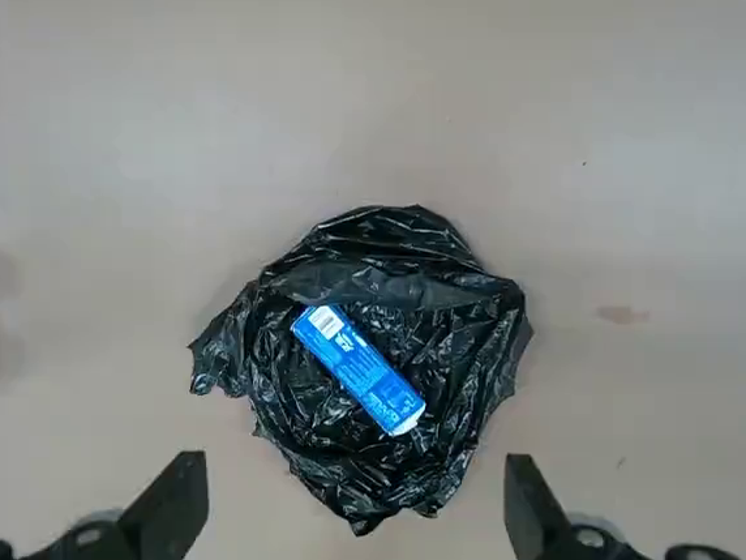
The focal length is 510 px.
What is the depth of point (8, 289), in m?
0.626
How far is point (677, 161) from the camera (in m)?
0.611
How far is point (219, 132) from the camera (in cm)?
59.4
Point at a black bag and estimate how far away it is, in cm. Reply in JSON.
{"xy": [445, 321], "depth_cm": 63.0}
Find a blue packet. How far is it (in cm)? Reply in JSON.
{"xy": [324, 328], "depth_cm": 57.6}
